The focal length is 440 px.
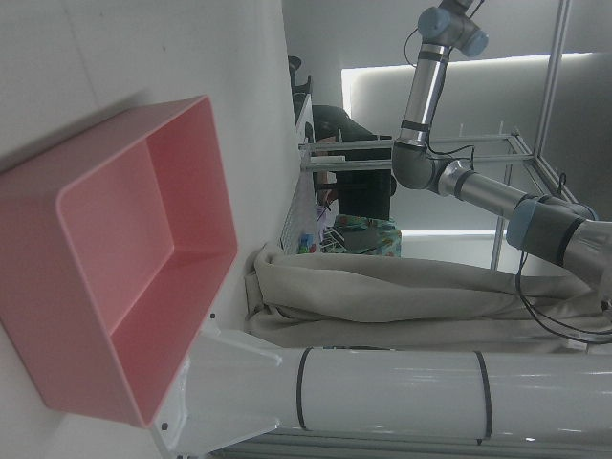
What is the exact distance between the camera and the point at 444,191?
1.30 meters

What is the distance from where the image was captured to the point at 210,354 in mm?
681

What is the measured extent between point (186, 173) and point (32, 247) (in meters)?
0.32

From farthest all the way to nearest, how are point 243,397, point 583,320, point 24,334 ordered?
point 583,320, point 243,397, point 24,334

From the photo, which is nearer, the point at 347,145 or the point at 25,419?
the point at 25,419

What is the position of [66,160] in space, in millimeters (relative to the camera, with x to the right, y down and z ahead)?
(-201, -56, 366)

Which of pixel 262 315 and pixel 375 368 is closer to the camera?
pixel 375 368

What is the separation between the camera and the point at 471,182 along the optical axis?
1241 millimetres

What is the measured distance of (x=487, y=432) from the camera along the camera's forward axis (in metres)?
0.61

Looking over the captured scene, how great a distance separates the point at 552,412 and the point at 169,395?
20.75 inches

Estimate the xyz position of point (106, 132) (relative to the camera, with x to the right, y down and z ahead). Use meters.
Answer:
(-0.203, -0.096, 0.444)

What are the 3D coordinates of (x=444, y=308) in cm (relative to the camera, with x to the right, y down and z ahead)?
(31.4, 18.7, 101.8)

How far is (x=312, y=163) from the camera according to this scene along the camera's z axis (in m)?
1.82

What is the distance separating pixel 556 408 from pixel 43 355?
1.997 feet

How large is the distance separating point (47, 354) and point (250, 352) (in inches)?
13.23

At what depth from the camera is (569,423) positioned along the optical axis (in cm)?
58.3

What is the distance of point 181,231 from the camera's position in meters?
0.67

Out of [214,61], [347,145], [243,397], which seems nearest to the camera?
[243,397]

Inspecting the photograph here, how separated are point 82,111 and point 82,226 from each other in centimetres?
12.4

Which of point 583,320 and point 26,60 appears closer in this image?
point 26,60

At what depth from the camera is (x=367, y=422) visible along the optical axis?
63.3 centimetres

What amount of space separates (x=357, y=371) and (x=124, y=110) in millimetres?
478

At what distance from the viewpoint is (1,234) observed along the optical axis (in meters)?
0.31
